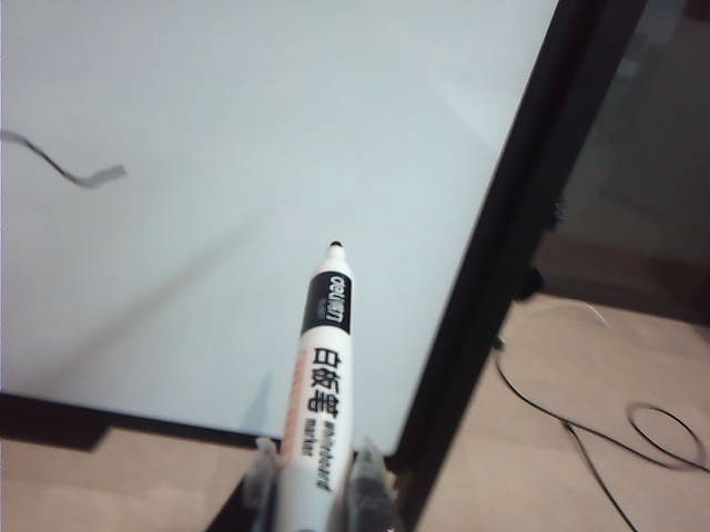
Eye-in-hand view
Estimate depth: pixel (x=436, y=172).
[A] 0.300 metres
[B] 0.629 metres
[C] 1.319 metres
A
If I'm looking through this camera, how far away is pixel (x=125, y=347)?
[A] 0.255 metres
[B] 0.367 metres
[C] 0.529 metres
B
Between the pen at (x=320, y=388) and pixel (x=659, y=19), which is nearer the lens?
[A] pixel (x=659, y=19)
[B] the pen at (x=320, y=388)
B
Tell me how much more distant pixel (x=675, y=242) is than pixel (x=333, y=235).
[A] 3.186 metres
[B] 1.061 metres
[C] 1.838 metres
C
